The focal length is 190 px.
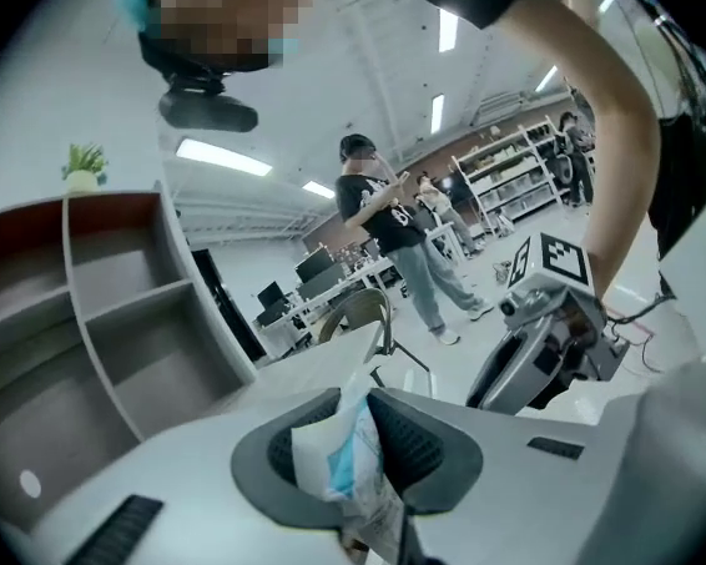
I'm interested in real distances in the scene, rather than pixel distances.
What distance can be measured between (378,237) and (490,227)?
3740 millimetres

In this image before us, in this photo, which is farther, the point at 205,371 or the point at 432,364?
the point at 432,364

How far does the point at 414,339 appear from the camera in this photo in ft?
5.485

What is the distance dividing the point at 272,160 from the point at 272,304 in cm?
239.5

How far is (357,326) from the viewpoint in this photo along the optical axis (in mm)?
1239

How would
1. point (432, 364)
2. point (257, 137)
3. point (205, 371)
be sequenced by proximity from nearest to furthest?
point (205, 371), point (432, 364), point (257, 137)

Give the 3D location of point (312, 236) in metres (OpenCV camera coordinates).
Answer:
(-1.218, -1.396, 5.542)

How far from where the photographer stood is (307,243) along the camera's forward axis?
5.612 metres

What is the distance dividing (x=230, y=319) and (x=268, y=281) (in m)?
1.294

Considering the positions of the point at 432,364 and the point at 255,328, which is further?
the point at 255,328

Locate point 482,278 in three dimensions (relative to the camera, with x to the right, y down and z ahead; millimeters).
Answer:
(1521, -61, 1952)

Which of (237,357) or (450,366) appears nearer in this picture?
(237,357)

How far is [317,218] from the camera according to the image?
5.365m

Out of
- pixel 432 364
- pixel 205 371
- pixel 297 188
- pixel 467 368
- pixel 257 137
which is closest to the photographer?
pixel 205 371

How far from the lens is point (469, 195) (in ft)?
12.706

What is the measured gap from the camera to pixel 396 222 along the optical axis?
114.1cm

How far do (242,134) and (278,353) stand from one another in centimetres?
372.9

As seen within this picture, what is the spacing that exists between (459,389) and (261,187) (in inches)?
152.04

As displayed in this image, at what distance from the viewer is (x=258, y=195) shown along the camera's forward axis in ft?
10.395

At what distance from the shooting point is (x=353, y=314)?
1.247m

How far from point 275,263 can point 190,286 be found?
15.104 ft

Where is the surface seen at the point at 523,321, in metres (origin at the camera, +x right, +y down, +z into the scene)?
(0.183, 0.039, 0.157)

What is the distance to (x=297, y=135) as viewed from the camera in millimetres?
2348
